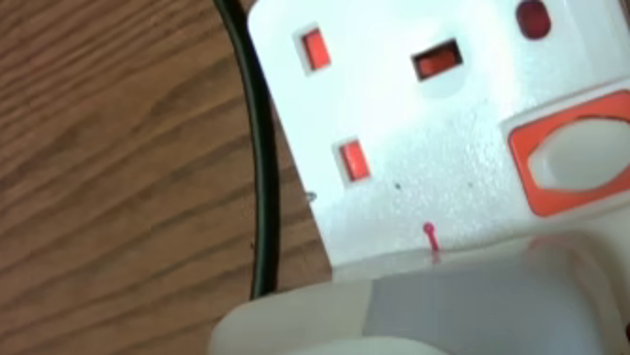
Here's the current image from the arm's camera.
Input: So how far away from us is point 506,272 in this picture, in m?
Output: That's 0.078 metres.
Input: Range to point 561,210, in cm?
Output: It's 9.6 centimetres away.
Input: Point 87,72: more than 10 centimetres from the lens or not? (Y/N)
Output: Y
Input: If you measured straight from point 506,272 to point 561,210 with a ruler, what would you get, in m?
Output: Close to 0.025 metres.
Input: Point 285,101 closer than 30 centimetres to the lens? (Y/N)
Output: Y
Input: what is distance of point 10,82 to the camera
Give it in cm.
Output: Close to 20.7 centimetres.
